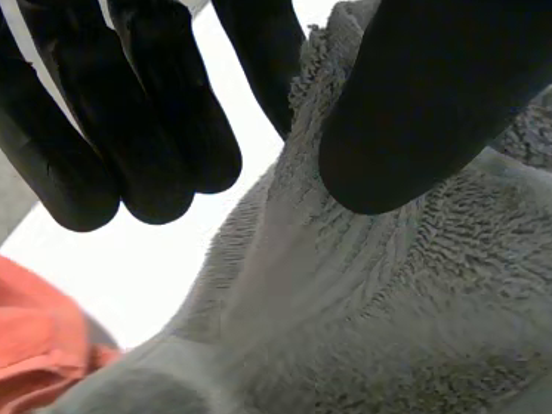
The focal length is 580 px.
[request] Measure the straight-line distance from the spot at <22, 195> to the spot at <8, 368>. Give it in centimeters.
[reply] 40.3cm
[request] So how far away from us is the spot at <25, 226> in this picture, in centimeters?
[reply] 58.2cm
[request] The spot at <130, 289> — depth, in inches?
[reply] 17.2in
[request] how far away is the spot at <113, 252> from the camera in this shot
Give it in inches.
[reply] 18.6in
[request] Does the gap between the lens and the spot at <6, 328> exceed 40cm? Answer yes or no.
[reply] no
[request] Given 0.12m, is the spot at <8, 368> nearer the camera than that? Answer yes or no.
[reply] no
